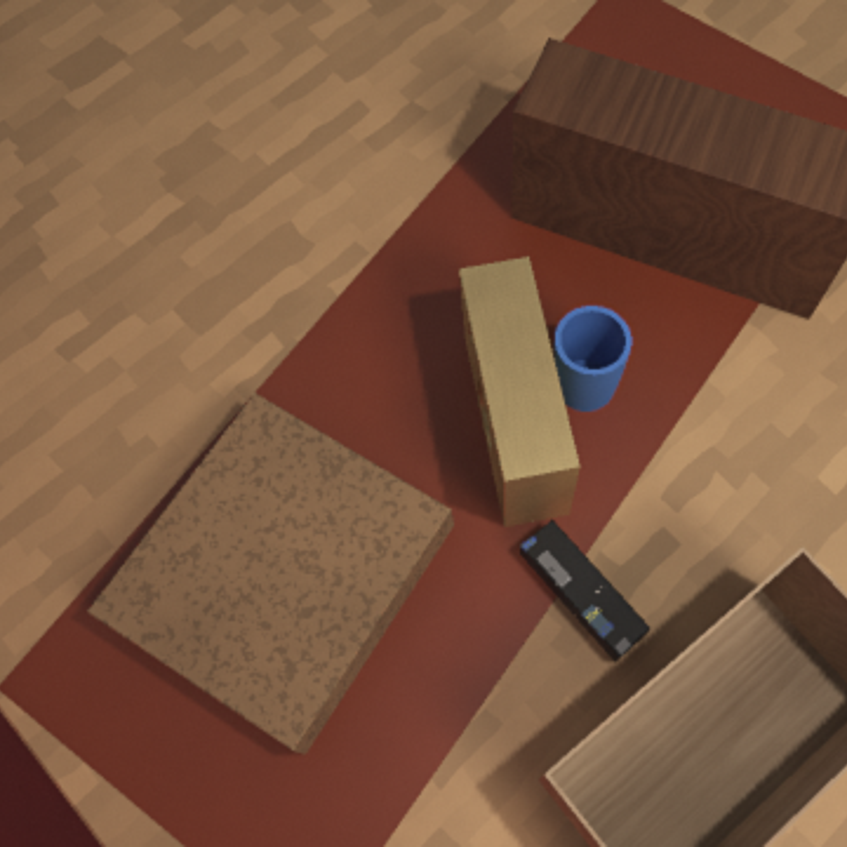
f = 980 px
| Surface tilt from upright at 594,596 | 90° |
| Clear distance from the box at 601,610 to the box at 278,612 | 3.9 cm |
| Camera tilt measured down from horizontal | 68° |
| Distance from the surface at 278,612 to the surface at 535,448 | 15.2 cm |
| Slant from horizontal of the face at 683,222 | 90° |
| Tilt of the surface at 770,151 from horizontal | 0° |
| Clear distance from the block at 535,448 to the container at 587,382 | 0.6 cm |
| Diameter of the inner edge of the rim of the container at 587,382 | 3.4 cm |
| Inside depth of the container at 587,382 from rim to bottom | 5.5 cm |
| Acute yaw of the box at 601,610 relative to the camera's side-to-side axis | 51° |
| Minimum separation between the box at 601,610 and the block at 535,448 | 0.6 cm |
